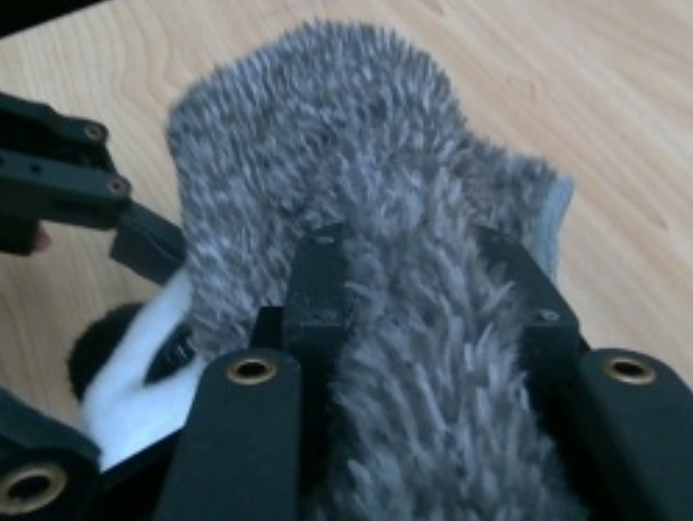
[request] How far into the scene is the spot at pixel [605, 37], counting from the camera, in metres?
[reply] 0.326 m from the camera.
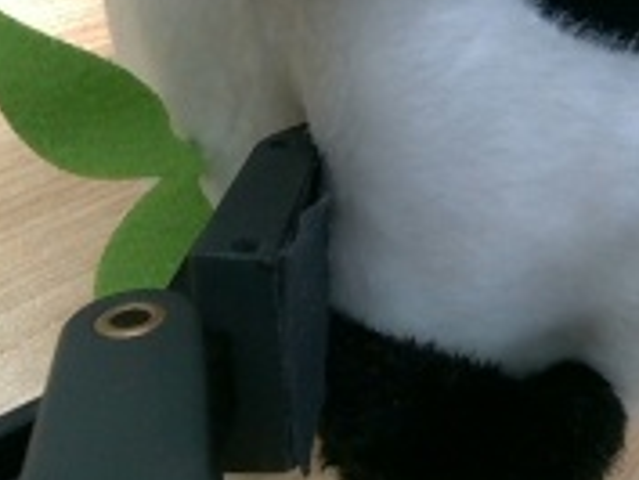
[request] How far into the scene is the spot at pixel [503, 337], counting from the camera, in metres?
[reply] 0.107 m from the camera.
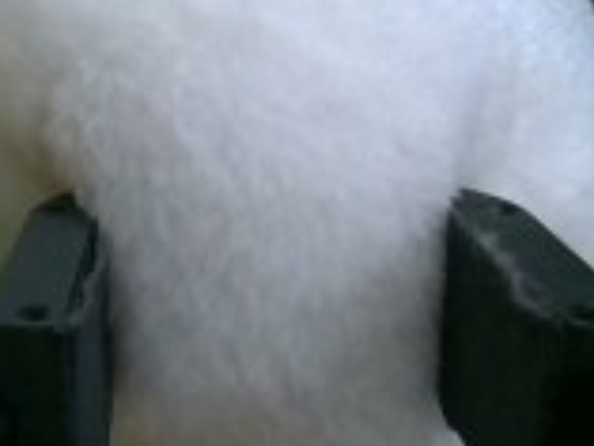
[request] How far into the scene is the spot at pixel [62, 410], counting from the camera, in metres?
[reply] 0.072 m from the camera.
